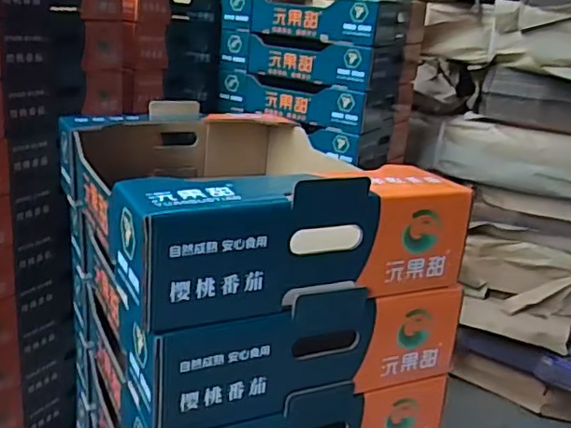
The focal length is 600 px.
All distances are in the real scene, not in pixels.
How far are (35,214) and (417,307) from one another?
2.539 ft

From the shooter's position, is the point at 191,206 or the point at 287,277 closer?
the point at 191,206

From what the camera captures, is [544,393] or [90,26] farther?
[544,393]

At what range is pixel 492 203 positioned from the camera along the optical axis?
1521 millimetres

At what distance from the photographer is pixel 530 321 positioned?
1.51 metres

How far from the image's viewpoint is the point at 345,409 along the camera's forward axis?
535 millimetres

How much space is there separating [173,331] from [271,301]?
0.259ft

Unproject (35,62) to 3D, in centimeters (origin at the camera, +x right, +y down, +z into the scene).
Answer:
(-41.6, -25.3, 98.1)

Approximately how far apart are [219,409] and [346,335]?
122mm

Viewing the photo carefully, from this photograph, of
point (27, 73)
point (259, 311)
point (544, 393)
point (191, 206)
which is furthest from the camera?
point (544, 393)

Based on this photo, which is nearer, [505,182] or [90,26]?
[90,26]

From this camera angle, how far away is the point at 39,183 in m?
1.04

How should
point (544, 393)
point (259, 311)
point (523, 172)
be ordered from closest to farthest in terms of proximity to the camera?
point (259, 311) < point (523, 172) < point (544, 393)

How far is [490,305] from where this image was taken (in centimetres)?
156.2

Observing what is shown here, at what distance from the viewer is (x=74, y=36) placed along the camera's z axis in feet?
3.39

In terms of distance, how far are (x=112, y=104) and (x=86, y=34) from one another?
5.65 inches

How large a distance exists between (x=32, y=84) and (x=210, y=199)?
0.69m

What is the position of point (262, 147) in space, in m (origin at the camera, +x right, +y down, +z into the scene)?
(-0.032, -0.092, 0.828)

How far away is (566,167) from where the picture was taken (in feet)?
4.63

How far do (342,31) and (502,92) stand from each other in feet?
1.64

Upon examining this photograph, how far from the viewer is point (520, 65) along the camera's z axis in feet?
4.65

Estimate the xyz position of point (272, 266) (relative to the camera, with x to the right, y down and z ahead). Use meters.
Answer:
(-0.010, 0.039, 0.450)

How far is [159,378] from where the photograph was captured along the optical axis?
436 mm
